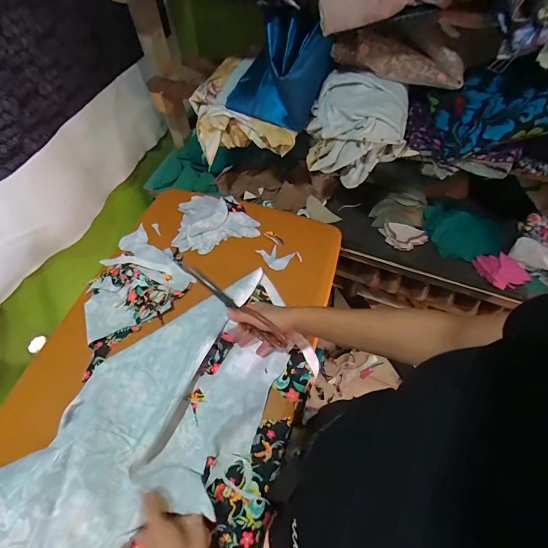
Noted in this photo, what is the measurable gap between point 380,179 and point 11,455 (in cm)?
102.4

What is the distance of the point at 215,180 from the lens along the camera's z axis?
1.012 metres

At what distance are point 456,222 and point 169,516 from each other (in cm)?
87.4

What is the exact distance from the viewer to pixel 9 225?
758 mm

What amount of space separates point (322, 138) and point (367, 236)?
294 millimetres

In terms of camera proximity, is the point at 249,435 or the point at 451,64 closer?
the point at 249,435

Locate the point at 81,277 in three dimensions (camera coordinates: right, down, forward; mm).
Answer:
(-585, 11, 1043)

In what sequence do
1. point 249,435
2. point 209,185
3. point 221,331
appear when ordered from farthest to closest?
point 209,185, point 221,331, point 249,435

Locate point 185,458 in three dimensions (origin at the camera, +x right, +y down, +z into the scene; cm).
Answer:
(-13.7, 28.4, 53.0)

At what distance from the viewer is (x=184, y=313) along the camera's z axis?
2.139 feet

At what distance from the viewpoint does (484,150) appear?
2.070 ft

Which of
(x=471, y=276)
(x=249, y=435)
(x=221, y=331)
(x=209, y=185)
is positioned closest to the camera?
(x=249, y=435)

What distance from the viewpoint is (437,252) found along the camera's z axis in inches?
34.06

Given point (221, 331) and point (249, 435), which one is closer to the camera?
point (249, 435)

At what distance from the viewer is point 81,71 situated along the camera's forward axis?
792mm

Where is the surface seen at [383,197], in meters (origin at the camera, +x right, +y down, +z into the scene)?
(0.292, -0.205, 0.917)

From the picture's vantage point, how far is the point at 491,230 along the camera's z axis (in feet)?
2.916

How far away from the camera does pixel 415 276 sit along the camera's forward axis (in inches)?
35.01

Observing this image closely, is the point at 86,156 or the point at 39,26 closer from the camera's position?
the point at 39,26

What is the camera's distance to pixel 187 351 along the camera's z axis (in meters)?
0.604

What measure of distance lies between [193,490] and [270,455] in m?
0.122

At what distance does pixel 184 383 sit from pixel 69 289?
0.670 m

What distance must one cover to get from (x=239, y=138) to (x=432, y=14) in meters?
0.426
